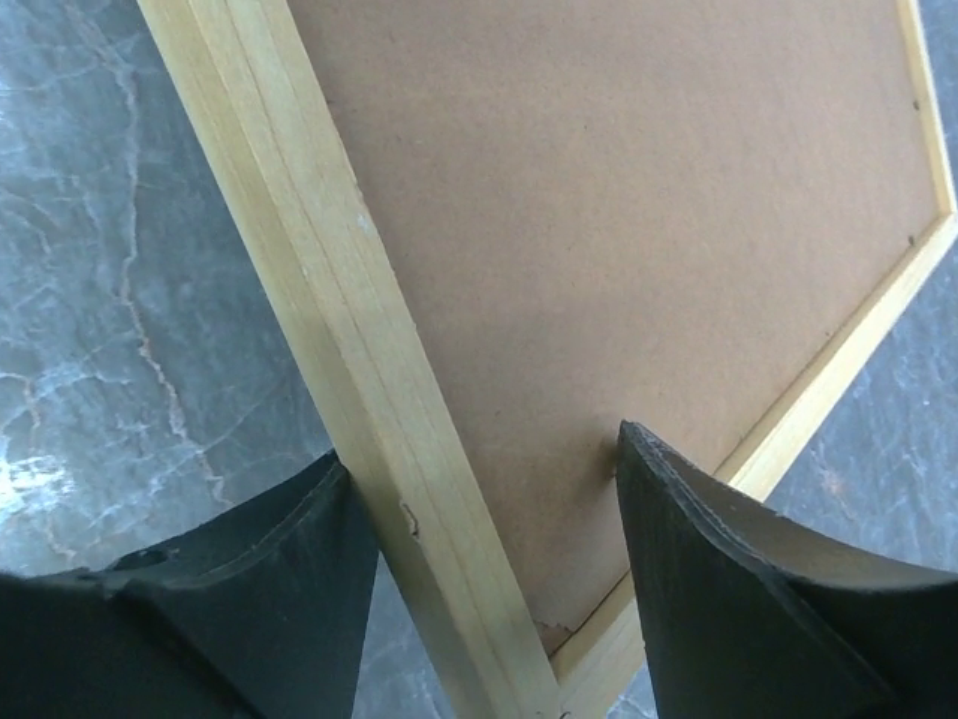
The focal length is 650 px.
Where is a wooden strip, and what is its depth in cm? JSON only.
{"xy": [231, 44], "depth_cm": 9.3}
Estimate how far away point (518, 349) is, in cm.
14.3
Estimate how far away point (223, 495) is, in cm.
18.6
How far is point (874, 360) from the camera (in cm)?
36.1
